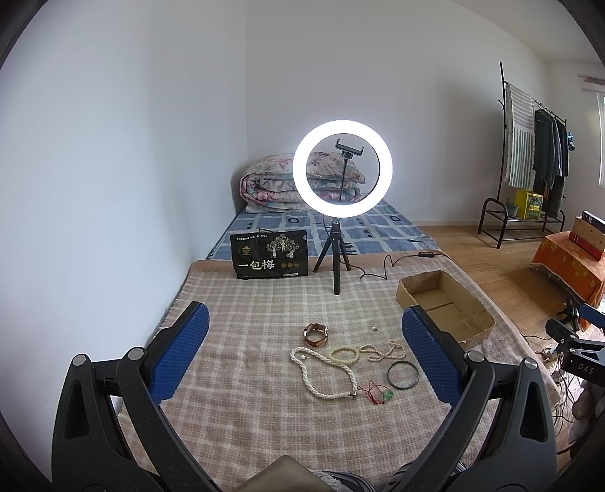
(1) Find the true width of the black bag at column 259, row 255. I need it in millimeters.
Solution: 142 mm
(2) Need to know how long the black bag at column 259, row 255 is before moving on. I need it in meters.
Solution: 0.234 m
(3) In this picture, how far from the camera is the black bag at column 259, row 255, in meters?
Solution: 0.701 m
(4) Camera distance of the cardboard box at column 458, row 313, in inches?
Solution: 19.8 in
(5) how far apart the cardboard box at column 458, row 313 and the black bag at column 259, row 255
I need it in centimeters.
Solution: 60.8 cm
